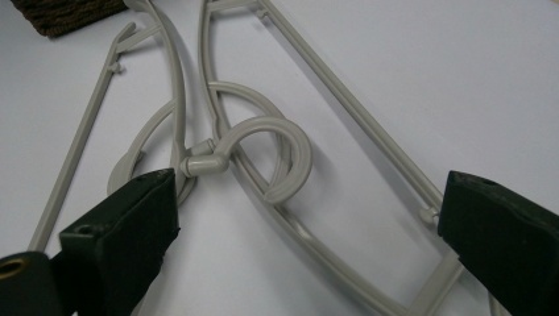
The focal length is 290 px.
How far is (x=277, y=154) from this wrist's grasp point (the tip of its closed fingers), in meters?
0.099

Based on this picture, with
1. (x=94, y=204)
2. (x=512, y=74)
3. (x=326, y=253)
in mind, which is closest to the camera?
(x=326, y=253)

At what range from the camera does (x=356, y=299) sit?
0.529 ft

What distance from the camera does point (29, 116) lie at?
248 mm

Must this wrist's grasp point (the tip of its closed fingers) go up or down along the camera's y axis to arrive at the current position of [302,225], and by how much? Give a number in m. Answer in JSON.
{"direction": "down", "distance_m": 0.037}

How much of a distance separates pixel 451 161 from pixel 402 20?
154mm

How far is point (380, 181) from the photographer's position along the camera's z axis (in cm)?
19.5

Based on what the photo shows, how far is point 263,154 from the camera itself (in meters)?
0.212

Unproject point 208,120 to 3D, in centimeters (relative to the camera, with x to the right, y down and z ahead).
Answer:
(-5.7, -3.0, 23.2)

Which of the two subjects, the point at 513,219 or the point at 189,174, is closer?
the point at 513,219

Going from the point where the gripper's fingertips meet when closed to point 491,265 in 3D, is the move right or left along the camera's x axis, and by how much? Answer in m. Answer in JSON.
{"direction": "right", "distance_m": 0.044}

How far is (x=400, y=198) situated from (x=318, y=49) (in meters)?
0.153

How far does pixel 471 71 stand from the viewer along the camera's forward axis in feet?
0.774

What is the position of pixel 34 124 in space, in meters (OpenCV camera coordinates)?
(-0.209, -0.029, 0.243)

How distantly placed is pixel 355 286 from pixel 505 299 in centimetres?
10.4

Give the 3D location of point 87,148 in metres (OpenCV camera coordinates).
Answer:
(-0.153, -0.008, 0.227)

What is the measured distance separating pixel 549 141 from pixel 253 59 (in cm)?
23.5

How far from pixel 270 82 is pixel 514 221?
0.681 ft

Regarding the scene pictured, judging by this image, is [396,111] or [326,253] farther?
[396,111]

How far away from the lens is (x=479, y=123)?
0.211 m

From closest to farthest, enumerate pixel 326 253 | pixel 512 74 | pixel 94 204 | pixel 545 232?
1. pixel 545 232
2. pixel 326 253
3. pixel 94 204
4. pixel 512 74

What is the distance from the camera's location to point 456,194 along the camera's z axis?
81 mm

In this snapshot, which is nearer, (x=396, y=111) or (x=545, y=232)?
(x=545, y=232)

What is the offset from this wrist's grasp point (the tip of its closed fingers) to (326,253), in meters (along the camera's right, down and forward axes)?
(0.020, 0.051, 0.060)

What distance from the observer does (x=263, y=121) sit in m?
0.195

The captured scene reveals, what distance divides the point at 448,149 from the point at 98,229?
21.5 cm

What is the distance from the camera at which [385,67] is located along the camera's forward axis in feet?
0.805
